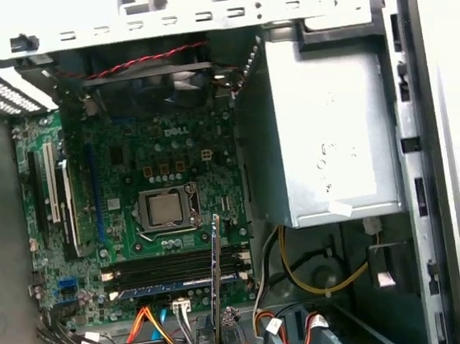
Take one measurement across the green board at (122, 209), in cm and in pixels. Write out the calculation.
Real size ≈ 24.3 cm
Edge pixels: (27, 224), (242, 192)
Size in the image = sqrt((242 - 27)^2 + (224 - 192)^2) = 217 px
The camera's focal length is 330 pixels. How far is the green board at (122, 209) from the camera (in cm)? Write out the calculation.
Distance = focal length * real size / size in the image = 330 * 24.3 / 217 = 37.0 cm
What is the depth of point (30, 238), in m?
0.360
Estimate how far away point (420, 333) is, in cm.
23.1
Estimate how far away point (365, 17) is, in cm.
21.4
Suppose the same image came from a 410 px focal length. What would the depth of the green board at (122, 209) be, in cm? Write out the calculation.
Distance = focal length * real size / size in the image = 410 * 24.3 / 217 = 45.9 cm
